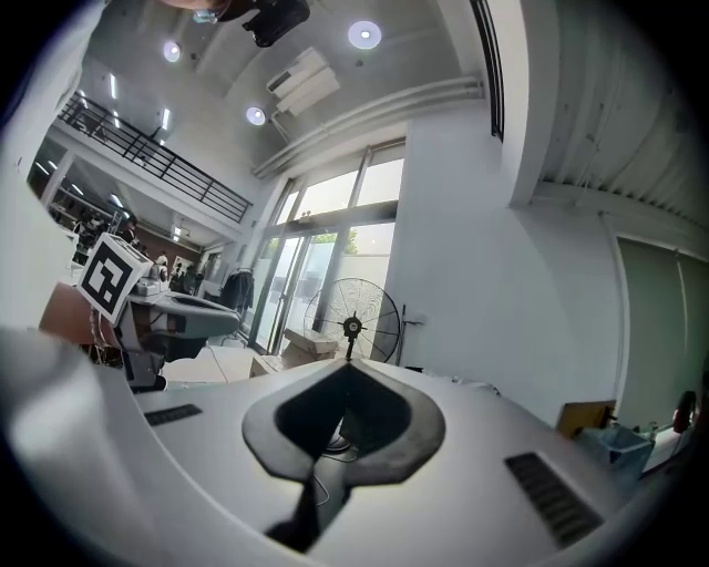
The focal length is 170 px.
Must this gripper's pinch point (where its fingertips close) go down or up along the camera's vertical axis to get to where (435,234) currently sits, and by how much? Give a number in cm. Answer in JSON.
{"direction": "up", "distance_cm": 49.8}

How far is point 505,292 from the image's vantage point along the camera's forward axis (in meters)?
1.070

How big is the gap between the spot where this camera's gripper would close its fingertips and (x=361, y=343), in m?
1.434

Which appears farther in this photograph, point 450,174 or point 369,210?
point 369,210

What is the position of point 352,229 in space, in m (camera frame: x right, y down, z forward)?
(-0.004, -0.777, 2.549)

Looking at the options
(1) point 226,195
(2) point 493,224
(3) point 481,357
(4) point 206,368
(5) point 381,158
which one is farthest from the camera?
(1) point 226,195

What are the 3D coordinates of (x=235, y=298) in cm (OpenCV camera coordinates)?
(-219.8, 35.4, 275.1)

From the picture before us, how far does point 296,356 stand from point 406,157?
2.914m

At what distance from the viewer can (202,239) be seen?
4.410 metres

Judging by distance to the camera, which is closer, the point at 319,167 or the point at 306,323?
the point at 306,323

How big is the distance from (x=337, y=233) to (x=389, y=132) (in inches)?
91.22

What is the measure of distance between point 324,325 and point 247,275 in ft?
6.348

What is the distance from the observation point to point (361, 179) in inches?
108.65

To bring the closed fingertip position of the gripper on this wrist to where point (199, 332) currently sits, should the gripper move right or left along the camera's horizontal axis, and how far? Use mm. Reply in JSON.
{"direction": "left", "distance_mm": 164}

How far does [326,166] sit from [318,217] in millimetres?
1840

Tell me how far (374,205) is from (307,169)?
2.870 metres

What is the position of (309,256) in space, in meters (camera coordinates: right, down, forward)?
(-0.746, -0.399, 2.808)

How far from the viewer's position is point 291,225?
3.287 m

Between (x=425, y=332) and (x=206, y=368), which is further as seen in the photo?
(x=206, y=368)

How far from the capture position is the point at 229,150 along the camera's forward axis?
11.161ft

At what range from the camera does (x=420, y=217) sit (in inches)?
64.95

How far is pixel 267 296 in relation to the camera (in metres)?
3.047

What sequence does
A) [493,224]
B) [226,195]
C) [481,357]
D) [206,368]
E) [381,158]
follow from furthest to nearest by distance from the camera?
[226,195] → [381,158] → [206,368] → [493,224] → [481,357]

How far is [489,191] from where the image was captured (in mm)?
1336

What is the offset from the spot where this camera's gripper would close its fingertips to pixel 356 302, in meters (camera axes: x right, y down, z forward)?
(0.034, 0.157, 1.389)

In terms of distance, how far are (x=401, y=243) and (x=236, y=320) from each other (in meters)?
1.677

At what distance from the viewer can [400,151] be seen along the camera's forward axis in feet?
8.541
